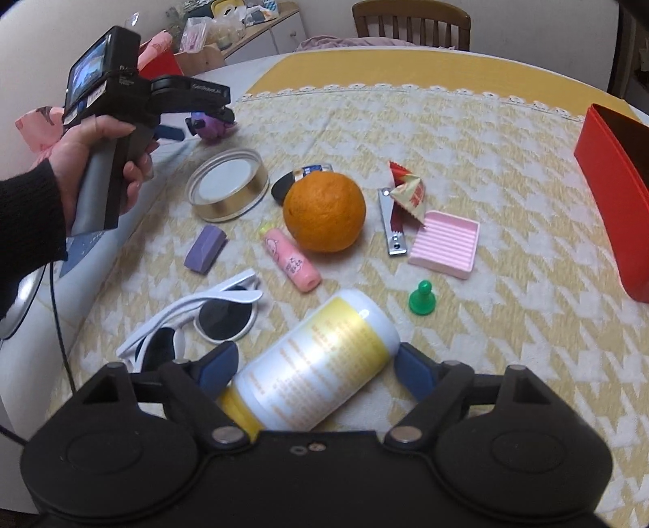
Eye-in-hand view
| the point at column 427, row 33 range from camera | 0.738 meters. |
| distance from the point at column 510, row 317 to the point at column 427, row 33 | 1.077 meters. |
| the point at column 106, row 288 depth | 0.248 meters. |
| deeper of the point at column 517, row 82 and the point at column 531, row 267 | The point at column 517, row 82. |
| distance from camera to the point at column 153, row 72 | 0.445 meters. |
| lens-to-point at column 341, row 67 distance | 0.383 meters. |
